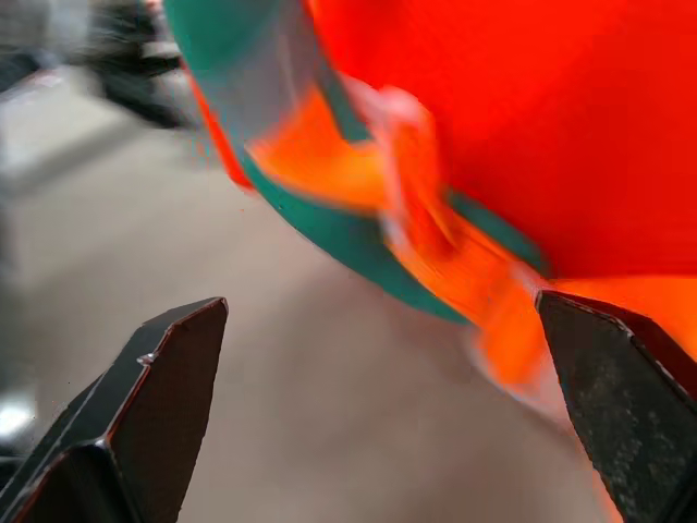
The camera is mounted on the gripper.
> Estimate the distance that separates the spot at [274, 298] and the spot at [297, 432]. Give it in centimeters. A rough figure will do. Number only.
6
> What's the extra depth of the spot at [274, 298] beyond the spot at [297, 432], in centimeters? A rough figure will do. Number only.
4
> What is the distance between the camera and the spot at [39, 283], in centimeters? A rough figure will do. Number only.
27
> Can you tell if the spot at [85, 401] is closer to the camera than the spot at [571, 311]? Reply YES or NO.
YES
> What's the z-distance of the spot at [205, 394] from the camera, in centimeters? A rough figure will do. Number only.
9
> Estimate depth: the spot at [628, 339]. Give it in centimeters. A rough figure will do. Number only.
7
